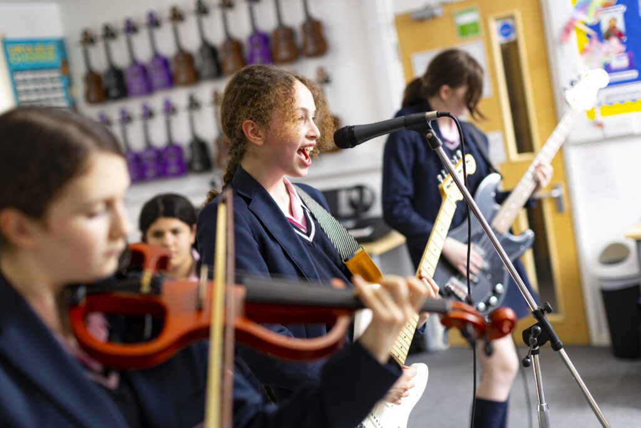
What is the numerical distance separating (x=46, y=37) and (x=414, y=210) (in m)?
4.15

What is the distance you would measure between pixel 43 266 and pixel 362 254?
980 millimetres

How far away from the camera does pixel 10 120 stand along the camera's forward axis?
770 mm

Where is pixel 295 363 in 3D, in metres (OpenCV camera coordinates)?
(-0.06, 0.36, 1.40)

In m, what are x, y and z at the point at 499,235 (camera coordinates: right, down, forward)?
(0.75, 0.09, 2.44)

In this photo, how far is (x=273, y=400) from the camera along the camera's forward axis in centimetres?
159

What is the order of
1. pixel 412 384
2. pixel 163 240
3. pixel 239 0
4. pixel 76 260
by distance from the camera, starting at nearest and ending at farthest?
pixel 76 260, pixel 412 384, pixel 163 240, pixel 239 0

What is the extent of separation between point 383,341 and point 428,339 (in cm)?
325

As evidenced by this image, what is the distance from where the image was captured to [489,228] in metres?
1.55

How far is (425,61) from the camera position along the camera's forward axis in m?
3.86

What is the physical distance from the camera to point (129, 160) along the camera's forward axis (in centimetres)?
503

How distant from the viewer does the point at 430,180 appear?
8.29 ft

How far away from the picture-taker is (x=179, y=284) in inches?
33.4

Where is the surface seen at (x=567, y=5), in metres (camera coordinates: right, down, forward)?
(1.45, -1.22, 3.42)

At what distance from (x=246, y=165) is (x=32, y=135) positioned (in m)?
0.88

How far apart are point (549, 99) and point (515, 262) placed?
1559 millimetres

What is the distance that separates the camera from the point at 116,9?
16.4 ft

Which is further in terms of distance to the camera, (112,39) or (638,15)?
(112,39)

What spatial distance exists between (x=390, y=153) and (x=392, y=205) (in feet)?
0.75

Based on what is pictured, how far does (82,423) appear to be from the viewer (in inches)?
30.0

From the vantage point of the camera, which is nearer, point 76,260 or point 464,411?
point 76,260

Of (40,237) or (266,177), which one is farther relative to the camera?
(266,177)

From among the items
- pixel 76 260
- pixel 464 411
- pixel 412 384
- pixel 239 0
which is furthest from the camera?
pixel 239 0
